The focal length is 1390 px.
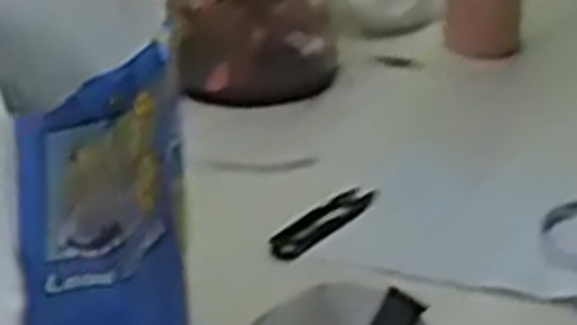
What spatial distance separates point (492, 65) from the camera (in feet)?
3.651

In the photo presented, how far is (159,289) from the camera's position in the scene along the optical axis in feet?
2.225

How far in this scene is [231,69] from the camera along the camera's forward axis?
41.01 inches

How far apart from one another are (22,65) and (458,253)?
329 millimetres

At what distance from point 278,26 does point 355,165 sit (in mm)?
141

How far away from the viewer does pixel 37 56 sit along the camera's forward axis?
728 mm

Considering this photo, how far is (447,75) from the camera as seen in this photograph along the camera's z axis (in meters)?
1.114

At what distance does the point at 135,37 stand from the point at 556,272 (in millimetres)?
314

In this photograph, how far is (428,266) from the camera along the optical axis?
0.930m

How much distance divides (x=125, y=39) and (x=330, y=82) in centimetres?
37.7

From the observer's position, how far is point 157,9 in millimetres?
677

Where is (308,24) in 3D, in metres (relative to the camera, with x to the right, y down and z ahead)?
(0.015, -0.107, 1.088)

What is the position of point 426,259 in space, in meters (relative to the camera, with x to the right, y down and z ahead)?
(0.091, 0.065, 0.936)

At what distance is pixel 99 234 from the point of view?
0.624 m

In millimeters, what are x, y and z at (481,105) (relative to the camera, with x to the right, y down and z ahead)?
(150, -44, 1108)

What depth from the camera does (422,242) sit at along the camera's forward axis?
0.943 m

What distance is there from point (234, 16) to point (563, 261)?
32.9cm
